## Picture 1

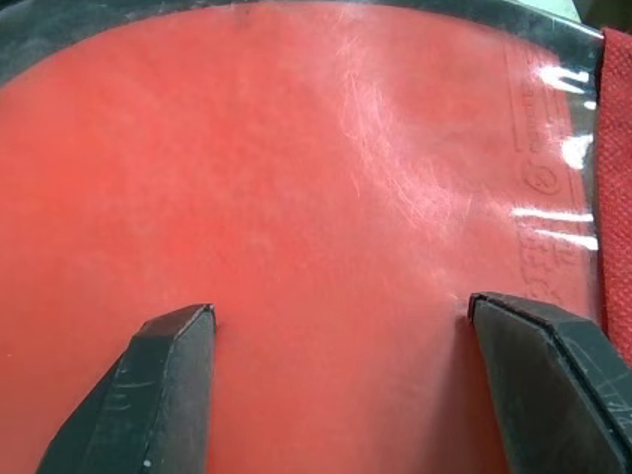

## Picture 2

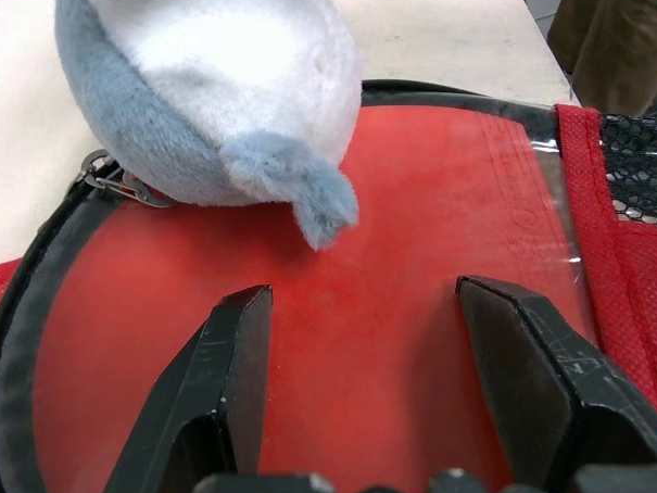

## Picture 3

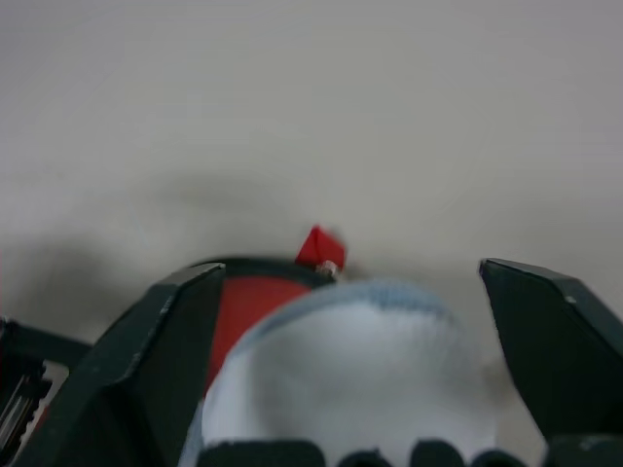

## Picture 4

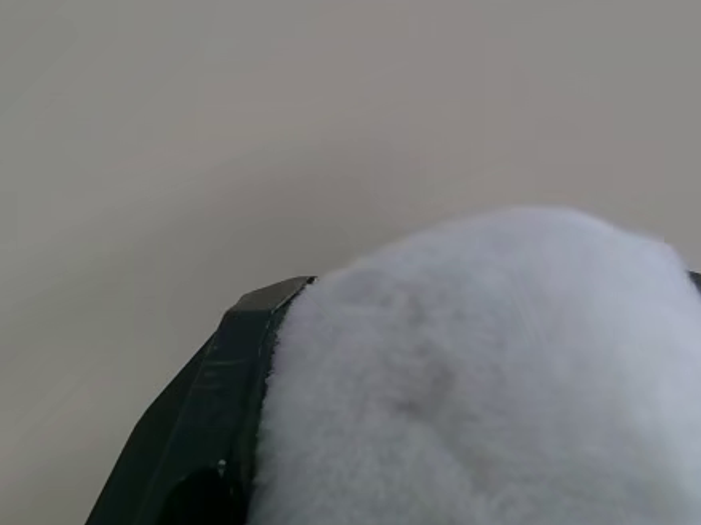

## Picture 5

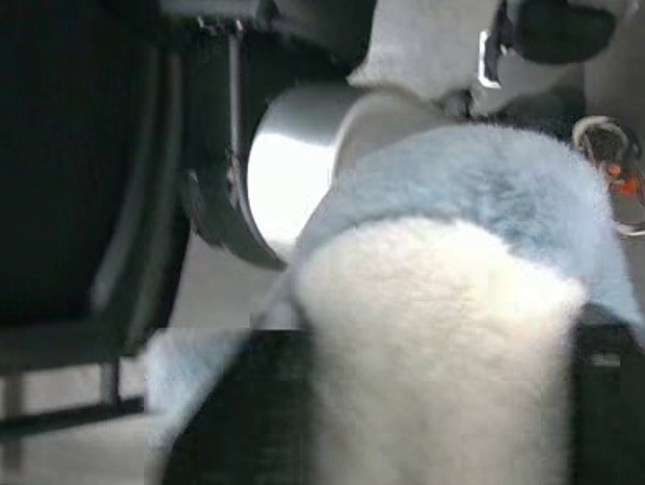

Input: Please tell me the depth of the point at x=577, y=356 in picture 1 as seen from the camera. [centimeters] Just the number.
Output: 7.5
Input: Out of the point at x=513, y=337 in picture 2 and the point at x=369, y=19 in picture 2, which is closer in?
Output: point at x=513, y=337 in picture 2
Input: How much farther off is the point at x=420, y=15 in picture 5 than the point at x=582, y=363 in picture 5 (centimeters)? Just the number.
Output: 78.8
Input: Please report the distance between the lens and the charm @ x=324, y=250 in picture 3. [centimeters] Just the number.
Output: 18.8
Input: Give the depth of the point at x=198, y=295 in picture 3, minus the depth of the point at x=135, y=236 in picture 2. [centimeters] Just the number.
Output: -4.4
